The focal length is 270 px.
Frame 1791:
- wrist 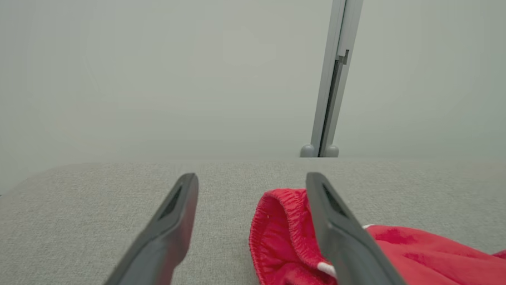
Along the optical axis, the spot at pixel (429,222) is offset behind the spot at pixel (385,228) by 4.6 cm.
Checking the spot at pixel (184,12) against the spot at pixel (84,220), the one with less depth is the spot at pixel (84,220).
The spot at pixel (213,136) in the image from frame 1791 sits 78.1 cm from the camera.
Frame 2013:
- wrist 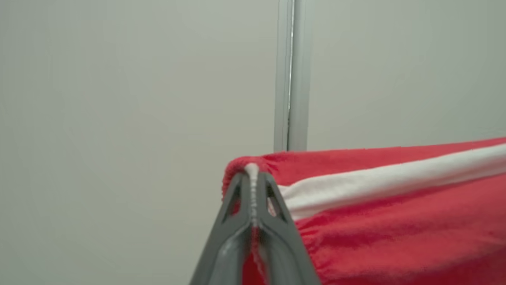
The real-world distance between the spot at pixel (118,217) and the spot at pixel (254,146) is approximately 28.0 cm.
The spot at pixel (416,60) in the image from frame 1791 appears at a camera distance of 72.0 cm.
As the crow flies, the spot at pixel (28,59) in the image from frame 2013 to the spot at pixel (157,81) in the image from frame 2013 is 19.0 cm.
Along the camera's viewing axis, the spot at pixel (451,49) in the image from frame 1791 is 71.1 cm out.
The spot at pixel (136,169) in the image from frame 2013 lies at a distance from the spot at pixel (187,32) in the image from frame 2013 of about 26.0 cm.
